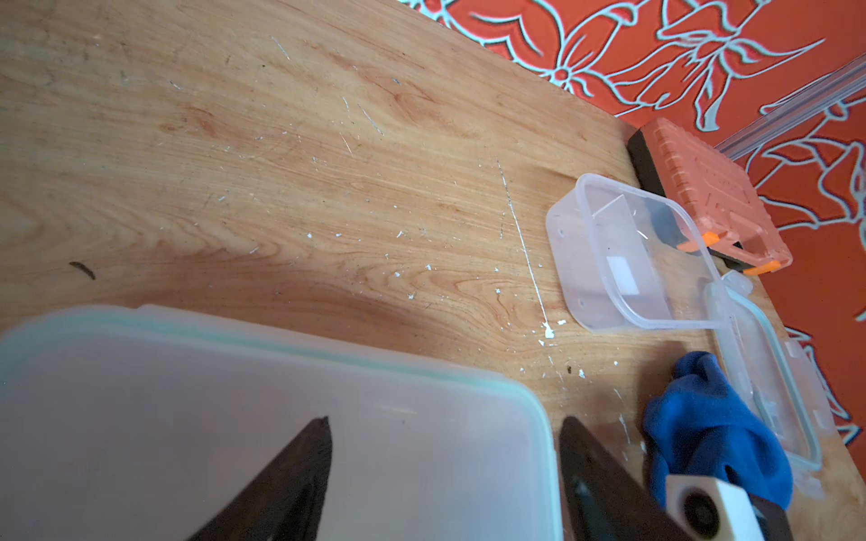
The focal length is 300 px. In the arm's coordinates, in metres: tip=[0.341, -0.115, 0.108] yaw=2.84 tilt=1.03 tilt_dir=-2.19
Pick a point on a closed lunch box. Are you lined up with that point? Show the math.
Closed lunch box: at (188, 411)
Where the gripper would land if lowered straight down: (362, 433)
Error right in the picture: about -0.082 m
Error up in the picture: about 0.009 m
Picture right, in the arm's axes = (cos(yaw), sin(yaw)) = (cos(2.84), sin(2.84)) = (-0.955, 0.297)
Picture up, in the arm's axes = (-sin(yaw), cos(yaw)) = (-0.297, -0.955)
Move = error right * picture right + error up * picture up = -0.082 * (-0.955, 0.297) + 0.009 * (-0.297, -0.955) = (0.076, -0.033) m
Goal = tip + move = (0.341, -0.115) + (0.076, -0.033) = (0.417, -0.148) m
Distance to move = sqrt(0.076^2 + (-0.033)^2) = 0.083 m
Lined up (within 0.02 m)? 0.083 >= 0.02, so no
